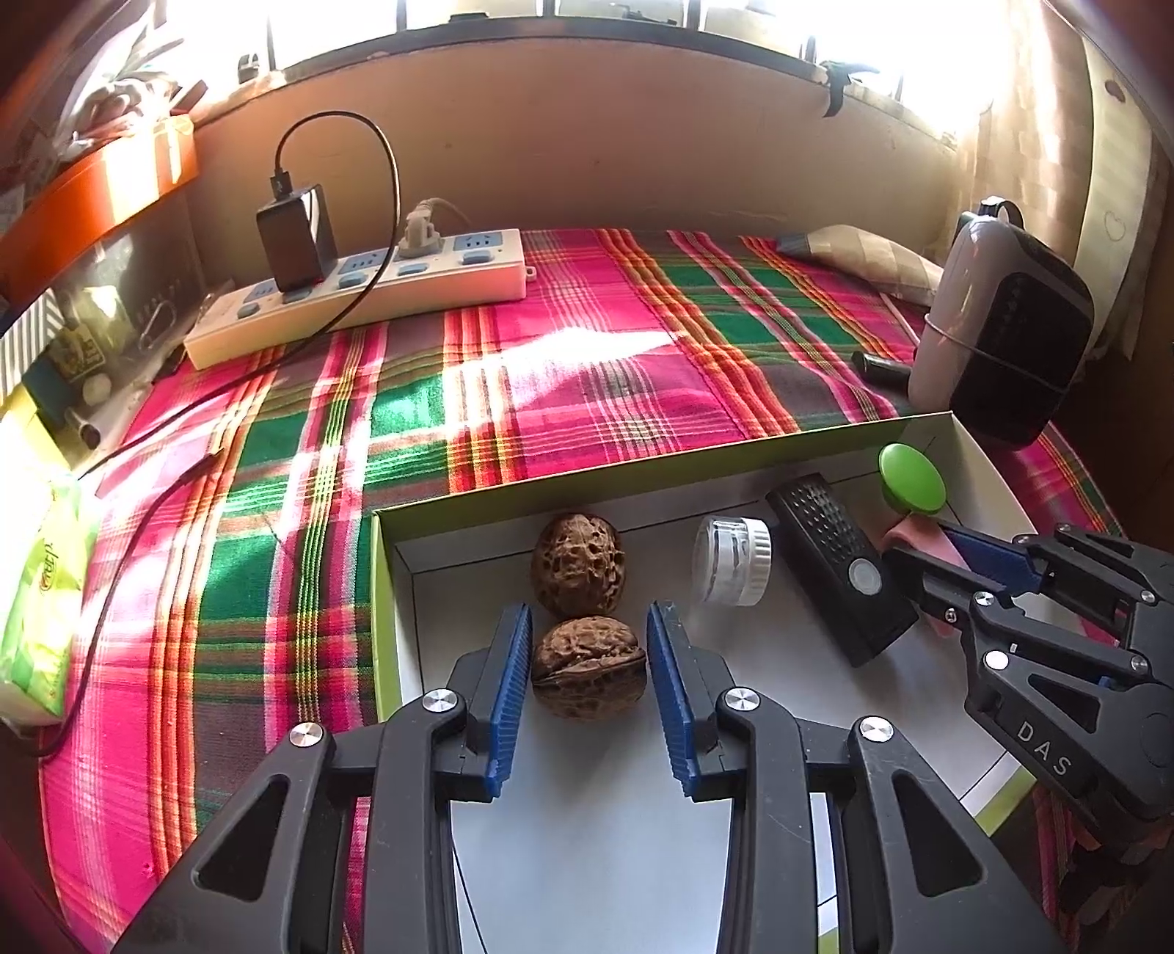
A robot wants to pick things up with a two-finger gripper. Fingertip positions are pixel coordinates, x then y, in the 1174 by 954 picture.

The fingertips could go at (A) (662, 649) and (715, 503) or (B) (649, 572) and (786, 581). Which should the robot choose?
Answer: B

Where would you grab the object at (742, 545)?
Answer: [[657, 578], [778, 580]]

